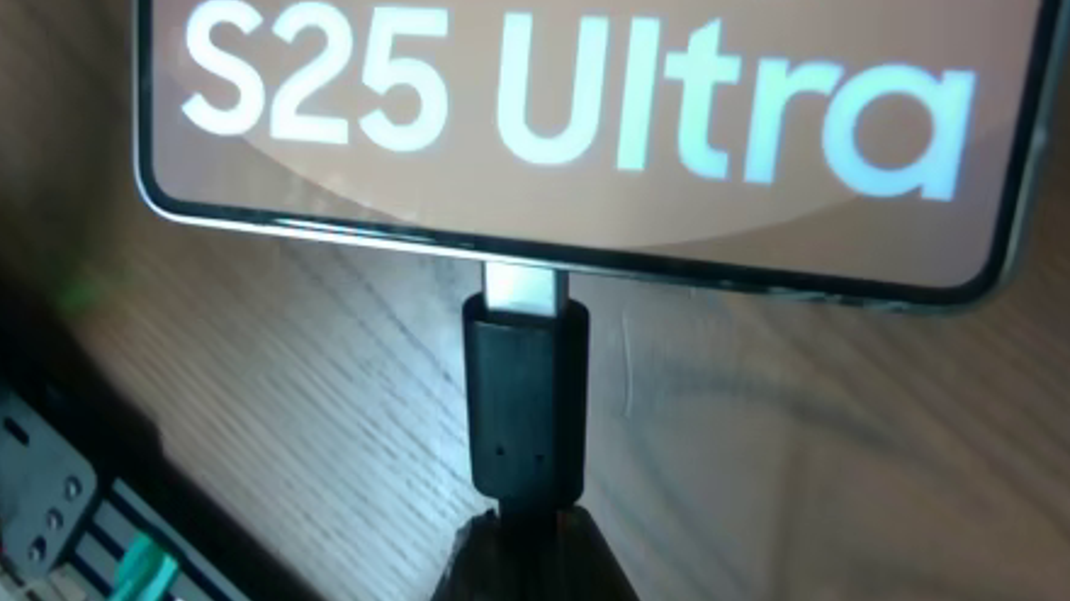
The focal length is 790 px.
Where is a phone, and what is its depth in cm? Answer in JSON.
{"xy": [672, 66], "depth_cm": 6.2}
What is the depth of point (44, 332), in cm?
35.2
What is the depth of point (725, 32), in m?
0.060
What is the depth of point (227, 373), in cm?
32.6
